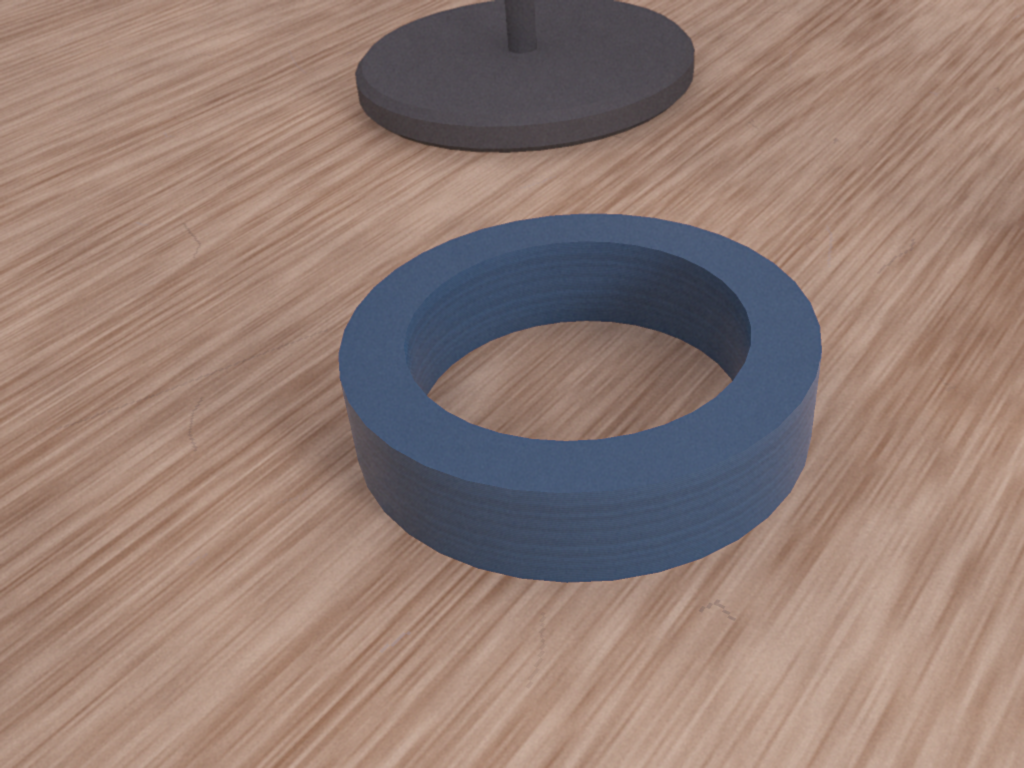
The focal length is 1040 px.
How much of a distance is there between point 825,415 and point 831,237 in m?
0.081

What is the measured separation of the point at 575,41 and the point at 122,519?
0.261 m

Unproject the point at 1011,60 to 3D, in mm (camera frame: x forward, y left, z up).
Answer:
(390, -186, 121)

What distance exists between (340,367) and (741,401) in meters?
0.085

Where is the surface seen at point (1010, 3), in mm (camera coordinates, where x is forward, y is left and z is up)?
(437, -209, 159)

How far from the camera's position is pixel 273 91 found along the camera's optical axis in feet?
1.386

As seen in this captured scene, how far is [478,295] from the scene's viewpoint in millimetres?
261

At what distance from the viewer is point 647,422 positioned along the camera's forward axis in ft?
0.789

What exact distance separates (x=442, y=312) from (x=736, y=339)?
0.070 metres

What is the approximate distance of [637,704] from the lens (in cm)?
18.1

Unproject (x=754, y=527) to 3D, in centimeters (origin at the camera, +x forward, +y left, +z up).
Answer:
(21.2, -4.9, -2.9)

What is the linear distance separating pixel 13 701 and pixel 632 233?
170 mm

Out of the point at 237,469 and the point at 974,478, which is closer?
the point at 974,478

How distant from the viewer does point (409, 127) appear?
14.42 inches

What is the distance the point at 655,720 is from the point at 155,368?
0.163m

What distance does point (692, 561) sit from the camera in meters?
0.206

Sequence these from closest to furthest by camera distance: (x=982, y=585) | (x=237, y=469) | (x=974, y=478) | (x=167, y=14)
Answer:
(x=982, y=585) → (x=974, y=478) → (x=237, y=469) → (x=167, y=14)

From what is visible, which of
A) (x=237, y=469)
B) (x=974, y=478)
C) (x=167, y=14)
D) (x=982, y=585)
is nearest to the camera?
(x=982, y=585)

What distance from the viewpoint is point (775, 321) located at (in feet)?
0.744

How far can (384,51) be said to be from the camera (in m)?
0.409

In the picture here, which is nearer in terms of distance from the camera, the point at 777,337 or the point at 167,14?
the point at 777,337

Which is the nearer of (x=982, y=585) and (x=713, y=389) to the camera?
(x=982, y=585)

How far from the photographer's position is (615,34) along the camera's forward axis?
40.4 cm
